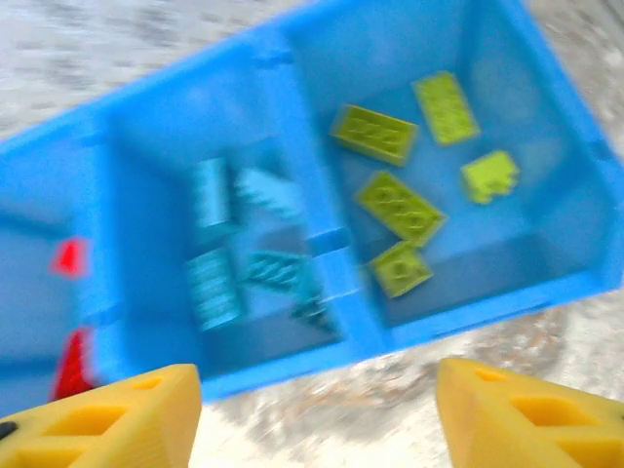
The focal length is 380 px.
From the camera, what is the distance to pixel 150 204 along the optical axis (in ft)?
1.034

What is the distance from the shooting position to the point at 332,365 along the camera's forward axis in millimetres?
253

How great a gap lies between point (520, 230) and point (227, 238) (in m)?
0.247

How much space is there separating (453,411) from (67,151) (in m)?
0.351

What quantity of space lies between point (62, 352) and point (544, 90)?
1.456 feet

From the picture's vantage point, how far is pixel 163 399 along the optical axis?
74 millimetres

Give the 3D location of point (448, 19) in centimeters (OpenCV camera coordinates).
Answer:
(10.2, -16.4, 28.6)

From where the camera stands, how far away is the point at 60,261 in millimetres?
362

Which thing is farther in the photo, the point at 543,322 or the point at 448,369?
the point at 543,322

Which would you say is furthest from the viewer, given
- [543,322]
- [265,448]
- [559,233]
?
[265,448]

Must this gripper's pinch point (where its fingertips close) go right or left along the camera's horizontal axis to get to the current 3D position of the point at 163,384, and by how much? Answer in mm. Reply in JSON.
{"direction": "left", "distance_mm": 32}

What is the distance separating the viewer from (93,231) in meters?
0.260

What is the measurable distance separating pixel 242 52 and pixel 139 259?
16.8 cm

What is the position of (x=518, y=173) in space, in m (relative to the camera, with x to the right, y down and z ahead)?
(0.152, -0.046, 0.280)

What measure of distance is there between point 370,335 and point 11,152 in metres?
0.317

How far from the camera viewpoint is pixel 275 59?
0.843ft

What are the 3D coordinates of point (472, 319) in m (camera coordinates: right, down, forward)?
(0.100, 0.053, 0.238)

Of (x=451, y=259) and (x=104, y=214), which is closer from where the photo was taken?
(x=104, y=214)

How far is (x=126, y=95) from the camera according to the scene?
28.7 centimetres

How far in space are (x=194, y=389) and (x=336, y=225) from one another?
0.450 feet

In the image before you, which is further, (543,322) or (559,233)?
(543,322)

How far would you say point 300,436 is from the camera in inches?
11.74

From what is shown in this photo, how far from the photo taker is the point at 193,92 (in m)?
0.294

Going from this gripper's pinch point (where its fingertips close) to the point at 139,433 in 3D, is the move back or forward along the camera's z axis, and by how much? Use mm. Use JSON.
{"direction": "back", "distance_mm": 29}

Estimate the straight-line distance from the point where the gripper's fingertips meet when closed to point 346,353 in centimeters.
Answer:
16.5

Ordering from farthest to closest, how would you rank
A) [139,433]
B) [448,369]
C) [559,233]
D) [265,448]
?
[265,448] > [559,233] > [448,369] > [139,433]

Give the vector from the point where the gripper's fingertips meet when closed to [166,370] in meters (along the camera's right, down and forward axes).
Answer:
(-0.035, -0.004, -0.007)
